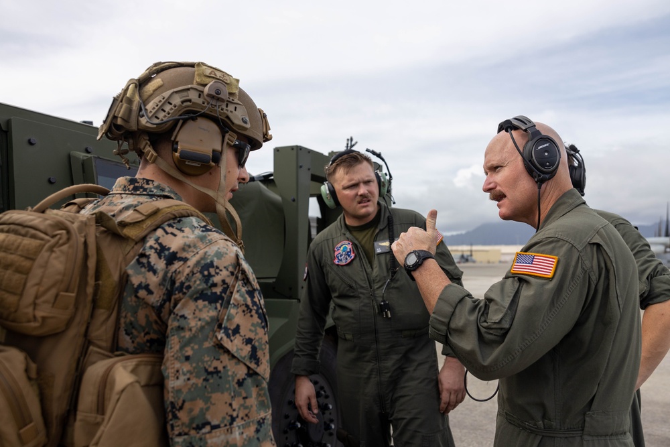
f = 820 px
- I need to know if the tan combat helmet is closer than 2 m to the camera. (Y/N)
- Y
- Would you say the surface at x=490, y=366 is behind the backpack shoulder strap at pixel x=147, y=218, depth-wise, from the camera's view? (Y/N)
- Y
- distance from camera to the ballistic helmet chin strap at pixel x=208, y=191 in m? Use a full sentence.
- The camera's distance to the ballistic helmet chin strap at pixel x=208, y=191 comes out to 1.5 m.
- Guess how far the surface at x=605, y=250 is from the lens. (Unit: m) Use a full sentence.
- The camera is separated from the surface at x=605, y=250 by 1.5 m.
- what is distance of the surface at x=45, y=183 to the camera
(Unit: m) Use a full sentence.
- In camera coordinates, the surface at x=45, y=183 has a depth of 2.1 m.
- camera to the surface at x=652, y=301 distance pls
(Unit: m) Use a full sentence.
- In this image, the depth of the surface at x=652, y=301 is roughly 2.0 m.
- The backpack shoulder strap at pixel x=147, y=218 from the tan combat helmet at pixel x=179, y=107, distance in m? Use a full sentence.
- The actual distance between the backpack shoulder strap at pixel x=147, y=218 and the tan combat helmet at pixel x=179, y=107 is close to 0.2 m.
